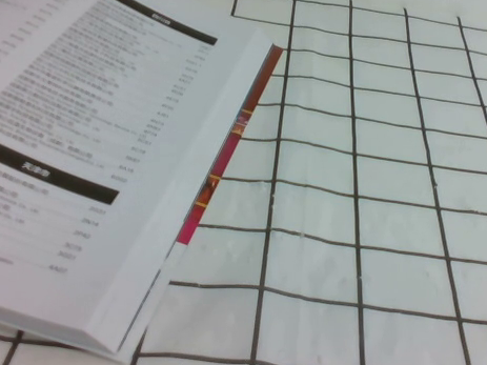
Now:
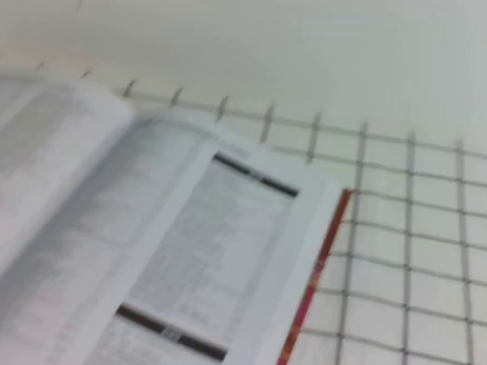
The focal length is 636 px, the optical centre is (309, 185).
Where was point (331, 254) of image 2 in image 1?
[261, 104]
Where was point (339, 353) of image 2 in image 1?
[272, 197]
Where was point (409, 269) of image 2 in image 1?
[355, 118]
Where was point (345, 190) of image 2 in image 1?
[275, 47]
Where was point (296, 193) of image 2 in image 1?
[213, 40]
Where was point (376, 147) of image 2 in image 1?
[309, 11]
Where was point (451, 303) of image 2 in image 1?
[411, 151]
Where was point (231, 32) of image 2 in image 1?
out of view
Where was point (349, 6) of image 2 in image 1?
out of view
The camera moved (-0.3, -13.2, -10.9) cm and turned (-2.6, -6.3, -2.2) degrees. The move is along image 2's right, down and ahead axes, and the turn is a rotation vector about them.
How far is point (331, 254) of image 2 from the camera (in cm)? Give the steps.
Match in image 1: (261, 104)
Lens distortion: small
Corrected for the turn = (261, 104) rotated by (2.6, 6.3, 2.2) degrees = (335, 74)
Disparity in y = 74 - 254 = -180 px
Pixels from centre = 74 - 185 = -111 px
Depth = (focal length · move down - pixels from centre · move ahead) / disparity = (636 · (-13.2) - (-111) · (-10.9)) / (-180) = (-8395.2 - 1209.9) / (-180) = -9605.1 / (-180) = 53.4 cm
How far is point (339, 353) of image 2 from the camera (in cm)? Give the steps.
Match in image 1: (272, 197)
Lens distortion: small
Corrected for the turn = (272, 197) rotated by (2.6, 6.3, 2.2) degrees = (342, 168)
Disparity in y = 168 - 353 = -185 px
Pixels from centre = 168 - 185 = -17 px
Depth = (focal length · move down - pixels from centre · move ahead) / disparity = (636 · (-13.2) - (-17) · (-10.9)) / (-185) = (-8395.2 - 185.3) / (-185) = -8580.5 / (-185) = 46.4 cm
